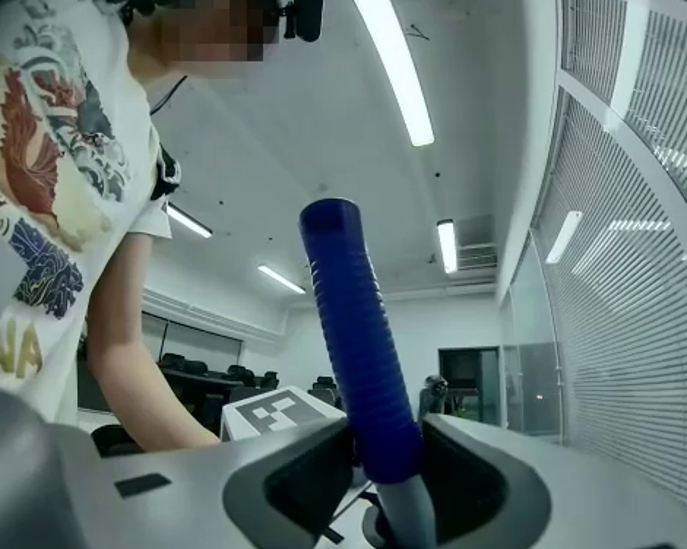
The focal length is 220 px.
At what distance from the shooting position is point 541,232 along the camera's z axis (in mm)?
1291

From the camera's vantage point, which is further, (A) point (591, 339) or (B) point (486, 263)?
(B) point (486, 263)

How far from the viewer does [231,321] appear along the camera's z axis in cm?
445.1

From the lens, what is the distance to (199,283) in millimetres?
4025

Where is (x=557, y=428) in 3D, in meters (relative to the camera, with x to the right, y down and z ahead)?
(1.435, 1.025, 0.834)

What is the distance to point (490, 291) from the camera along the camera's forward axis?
3601 millimetres

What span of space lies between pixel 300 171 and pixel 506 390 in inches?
180.92

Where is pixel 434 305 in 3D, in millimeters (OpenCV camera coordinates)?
(1844, 614, 4184)

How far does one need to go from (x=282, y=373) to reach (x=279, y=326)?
1.174m

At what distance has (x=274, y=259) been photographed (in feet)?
15.607

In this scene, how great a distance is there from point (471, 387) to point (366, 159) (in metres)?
4.262

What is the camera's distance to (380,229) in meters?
3.763

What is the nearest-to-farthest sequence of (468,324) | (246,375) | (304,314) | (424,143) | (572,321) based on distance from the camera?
1. (572,321)
2. (424,143)
3. (246,375)
4. (468,324)
5. (304,314)

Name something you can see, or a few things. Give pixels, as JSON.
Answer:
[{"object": "ribbed blue grip", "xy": [351, 343]}]

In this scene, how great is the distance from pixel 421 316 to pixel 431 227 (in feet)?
5.948

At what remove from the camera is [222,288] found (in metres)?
4.431

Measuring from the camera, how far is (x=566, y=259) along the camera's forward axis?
921 mm

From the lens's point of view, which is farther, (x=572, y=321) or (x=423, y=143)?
(x=423, y=143)
